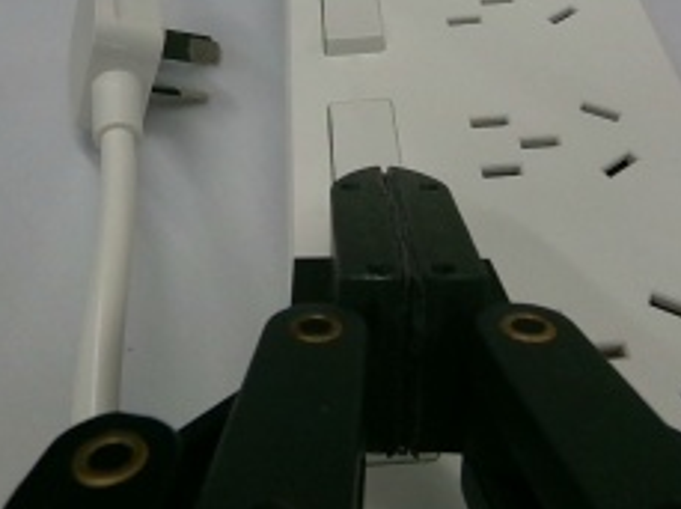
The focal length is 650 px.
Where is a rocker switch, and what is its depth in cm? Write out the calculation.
Location: (364, 135)
Edge pixels: (330, 140), (392, 132)
Size in pixels = √((392 - 330)² + (140 - 132)²) = 63 px
Actual size ≈ 1.3 cm
Depth = focal length · actual size / size in pixels = 650 · 1.3 / 63 = 13.4 cm
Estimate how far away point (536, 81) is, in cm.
14.0
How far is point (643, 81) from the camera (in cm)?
13.8
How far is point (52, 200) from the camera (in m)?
0.161
